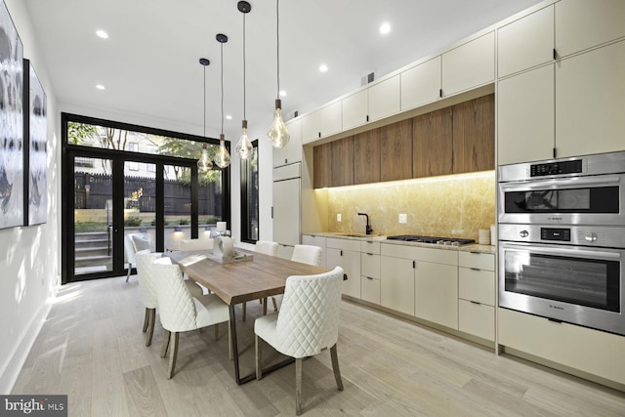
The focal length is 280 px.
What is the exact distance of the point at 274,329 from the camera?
1.87 m

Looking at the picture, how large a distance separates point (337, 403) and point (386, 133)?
3.03m

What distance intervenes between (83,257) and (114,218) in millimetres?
838

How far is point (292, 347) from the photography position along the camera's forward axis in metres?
1.71

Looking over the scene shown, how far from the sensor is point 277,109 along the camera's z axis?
2551mm

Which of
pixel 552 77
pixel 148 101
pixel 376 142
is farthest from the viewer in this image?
pixel 148 101

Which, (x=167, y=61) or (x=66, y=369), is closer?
(x=66, y=369)

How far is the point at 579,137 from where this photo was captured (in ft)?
6.63

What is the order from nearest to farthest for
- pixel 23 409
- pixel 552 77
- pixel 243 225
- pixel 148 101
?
1. pixel 23 409
2. pixel 552 77
3. pixel 148 101
4. pixel 243 225

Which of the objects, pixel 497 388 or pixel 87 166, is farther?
pixel 87 166

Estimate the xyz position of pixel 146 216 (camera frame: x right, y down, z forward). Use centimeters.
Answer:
(-337, 16, 562)

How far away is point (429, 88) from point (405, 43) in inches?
27.4

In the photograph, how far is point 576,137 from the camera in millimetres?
2033

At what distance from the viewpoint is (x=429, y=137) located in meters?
3.17

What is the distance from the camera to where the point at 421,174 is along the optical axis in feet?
10.7

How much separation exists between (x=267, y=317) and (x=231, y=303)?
1.49 feet

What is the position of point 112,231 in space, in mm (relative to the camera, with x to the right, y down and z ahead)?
(-3799, 446, 5258)

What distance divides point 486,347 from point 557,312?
27.0 inches

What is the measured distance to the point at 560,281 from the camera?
7.00 ft

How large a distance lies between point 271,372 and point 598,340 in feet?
7.72

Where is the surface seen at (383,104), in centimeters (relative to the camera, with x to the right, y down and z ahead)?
(86, -126, 336)

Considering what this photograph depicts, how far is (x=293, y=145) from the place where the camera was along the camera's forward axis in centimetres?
476

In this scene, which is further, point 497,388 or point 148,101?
point 148,101
